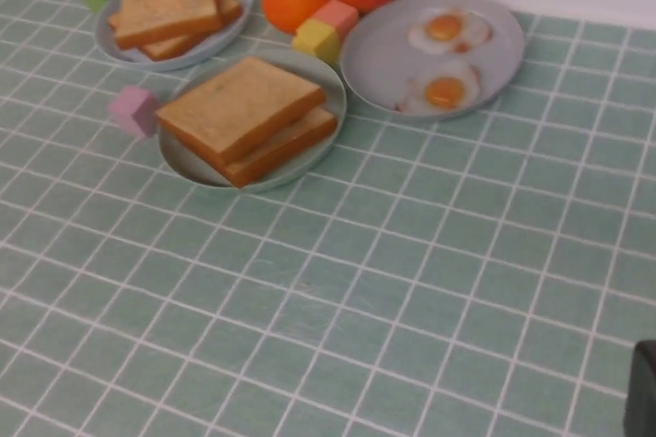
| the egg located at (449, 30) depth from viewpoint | 689 mm. |
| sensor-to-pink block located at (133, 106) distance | 642 mm. |
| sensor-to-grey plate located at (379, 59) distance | 683 mm. |
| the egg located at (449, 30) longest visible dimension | 90 mm. |
